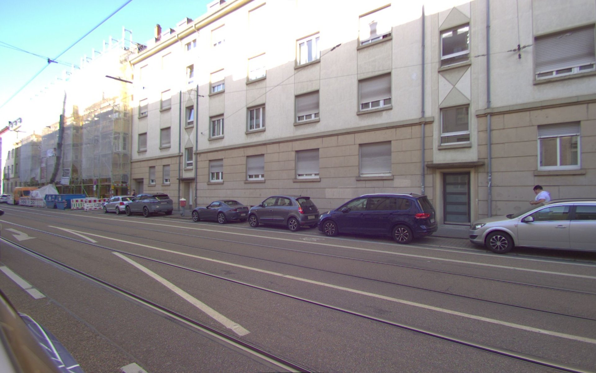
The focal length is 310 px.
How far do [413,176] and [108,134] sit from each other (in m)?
29.1

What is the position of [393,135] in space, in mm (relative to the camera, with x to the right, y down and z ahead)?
(4725, -2261, 14561)

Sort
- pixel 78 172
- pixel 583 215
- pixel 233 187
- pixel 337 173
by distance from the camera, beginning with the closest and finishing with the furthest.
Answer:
pixel 583 215 → pixel 337 173 → pixel 233 187 → pixel 78 172

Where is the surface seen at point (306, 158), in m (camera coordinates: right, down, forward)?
(0.77, -1.54, 17.93)

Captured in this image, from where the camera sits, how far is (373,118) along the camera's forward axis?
49.9 feet

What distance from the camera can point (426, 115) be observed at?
539 inches

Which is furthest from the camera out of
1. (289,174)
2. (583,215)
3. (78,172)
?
(78,172)

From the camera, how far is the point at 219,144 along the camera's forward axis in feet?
74.1

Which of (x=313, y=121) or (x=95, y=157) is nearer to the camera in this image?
(x=313, y=121)

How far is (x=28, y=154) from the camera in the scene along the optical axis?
49.6m

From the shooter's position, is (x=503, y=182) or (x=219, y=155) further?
(x=219, y=155)

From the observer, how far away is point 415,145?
549 inches

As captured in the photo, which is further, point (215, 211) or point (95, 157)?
point (95, 157)

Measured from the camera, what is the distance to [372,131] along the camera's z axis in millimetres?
15254

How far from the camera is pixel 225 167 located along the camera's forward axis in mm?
22078

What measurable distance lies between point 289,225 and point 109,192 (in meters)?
23.2

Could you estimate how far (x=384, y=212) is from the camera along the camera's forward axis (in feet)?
35.3

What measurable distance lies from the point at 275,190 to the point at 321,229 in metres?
7.36

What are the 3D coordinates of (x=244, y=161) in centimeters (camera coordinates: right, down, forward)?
(-329, -156, 2088)

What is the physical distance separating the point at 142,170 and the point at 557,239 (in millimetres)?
30630

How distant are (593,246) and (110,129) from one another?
1351 inches

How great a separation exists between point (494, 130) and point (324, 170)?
7.91 meters

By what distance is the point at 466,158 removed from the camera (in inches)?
501
